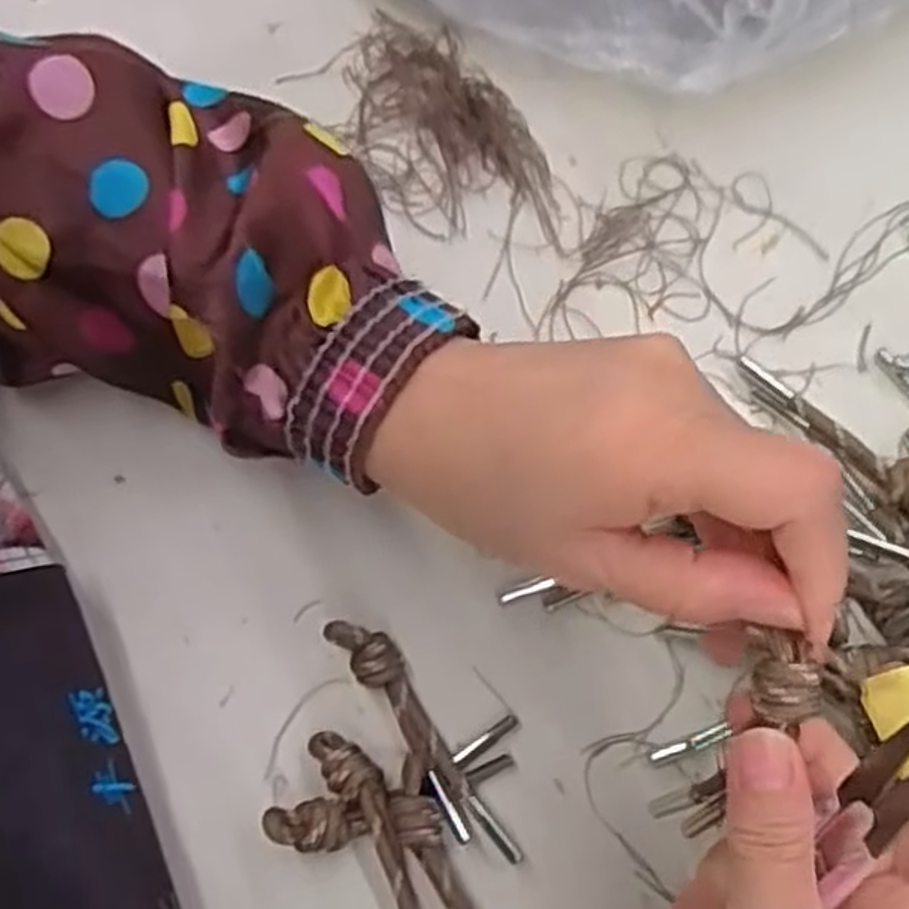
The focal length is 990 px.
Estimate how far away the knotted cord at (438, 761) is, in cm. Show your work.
Opposite edges: (376, 630), (518, 865)
Real span ≈ 8.7 cm
Span in the image = √((518 - 376)² + (865 - 630)²) = 275 px
Distance = focal length × real span / span in the image = 990 × 8.7 / 275 = 31.3 cm
